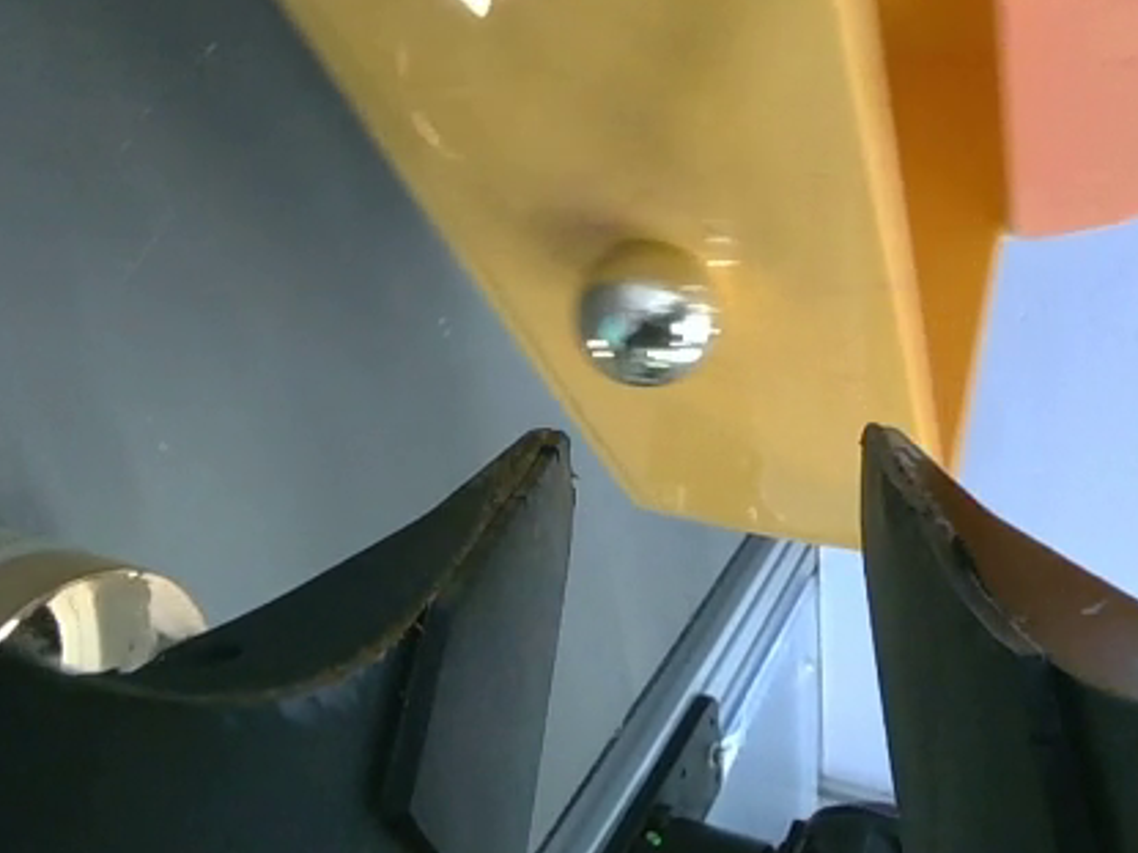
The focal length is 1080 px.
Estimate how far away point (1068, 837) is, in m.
0.060
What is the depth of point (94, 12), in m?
0.224
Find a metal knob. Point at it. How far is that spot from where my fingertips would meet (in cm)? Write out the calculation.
Where the fingertips would meet: at (711, 452), depth ≈ 14.9 cm
Metal knob: at (651, 319), depth ≈ 16.5 cm
Ahead = object depth - fingertip depth = 16.5 - 14.9 = 1.6 cm
Right of the fingertips ≈ -0.9 cm
Down from the fingertips ≈ -1.8 cm
Straight-line distance = sqrt(ahead^2 + right^2 + down^2) = sqrt(1.6^2 + (-0.9)^2 + (-1.8)^2) = 2.6 cm
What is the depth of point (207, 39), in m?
0.251
